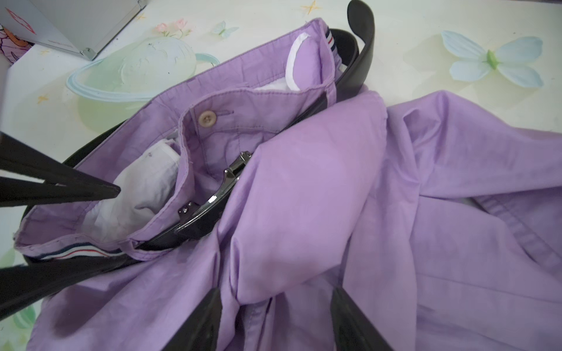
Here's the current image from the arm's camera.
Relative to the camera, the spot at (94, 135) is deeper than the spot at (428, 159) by 126 mm.
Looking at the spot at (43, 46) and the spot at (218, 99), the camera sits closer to the spot at (218, 99).
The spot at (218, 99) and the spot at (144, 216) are 119 mm apart.
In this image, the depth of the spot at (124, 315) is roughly 132 mm.
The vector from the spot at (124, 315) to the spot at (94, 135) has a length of 264 mm.
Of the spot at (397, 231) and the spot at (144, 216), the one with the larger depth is the spot at (144, 216).
